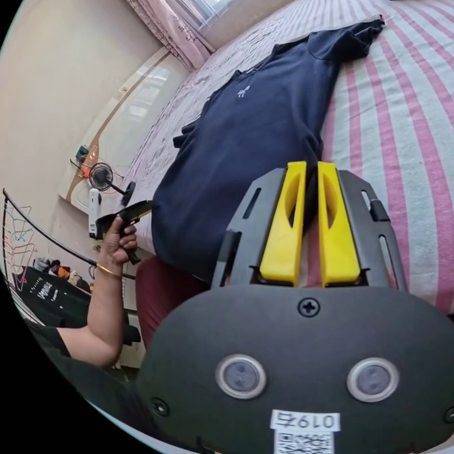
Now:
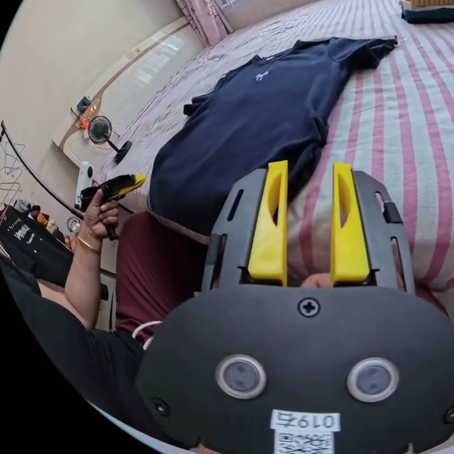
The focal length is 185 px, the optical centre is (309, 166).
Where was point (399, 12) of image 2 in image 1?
out of view
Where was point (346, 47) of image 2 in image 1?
[327, 39]
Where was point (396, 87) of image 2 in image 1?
[396, 75]
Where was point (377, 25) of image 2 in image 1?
[357, 10]
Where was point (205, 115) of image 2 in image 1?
[194, 146]
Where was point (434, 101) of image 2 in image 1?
[448, 83]
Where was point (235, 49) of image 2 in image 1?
[218, 68]
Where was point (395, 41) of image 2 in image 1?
[381, 21]
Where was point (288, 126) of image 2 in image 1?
[277, 149]
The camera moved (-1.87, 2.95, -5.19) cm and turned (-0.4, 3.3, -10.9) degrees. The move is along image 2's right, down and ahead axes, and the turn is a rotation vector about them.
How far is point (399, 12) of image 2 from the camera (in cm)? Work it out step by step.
Same point in image 1: out of view, so can't triangulate
Depth ≈ 50.7 cm
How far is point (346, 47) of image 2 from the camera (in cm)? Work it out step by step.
Same point in image 1: (327, 39)
Lens distortion: too large to triangulate
Depth ≈ 39.6 cm
